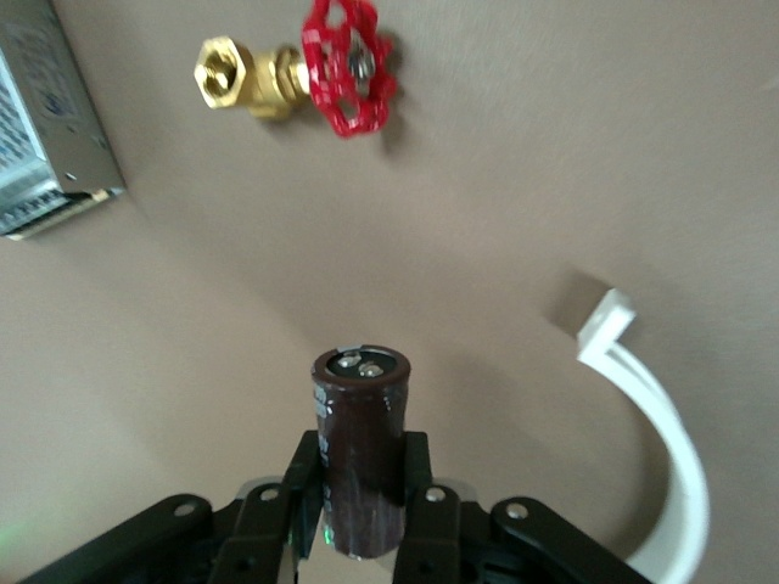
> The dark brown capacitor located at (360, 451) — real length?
~2.5 inches.
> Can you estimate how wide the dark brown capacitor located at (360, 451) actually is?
~1.0 inches.
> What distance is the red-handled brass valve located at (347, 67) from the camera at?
~6.6 inches.
